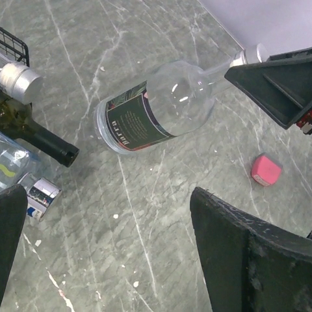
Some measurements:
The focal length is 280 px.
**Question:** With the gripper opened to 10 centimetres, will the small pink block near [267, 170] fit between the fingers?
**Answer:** Yes.

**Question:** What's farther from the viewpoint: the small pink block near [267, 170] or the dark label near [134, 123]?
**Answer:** The small pink block.

